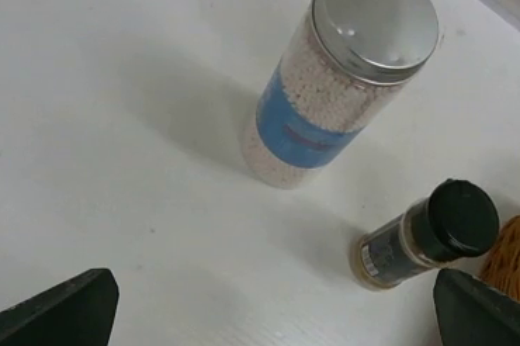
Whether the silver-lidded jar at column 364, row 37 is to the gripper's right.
yes
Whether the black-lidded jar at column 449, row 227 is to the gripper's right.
yes
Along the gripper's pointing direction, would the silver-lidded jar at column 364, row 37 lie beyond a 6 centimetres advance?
yes
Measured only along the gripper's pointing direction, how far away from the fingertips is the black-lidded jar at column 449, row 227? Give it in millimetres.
90 millimetres
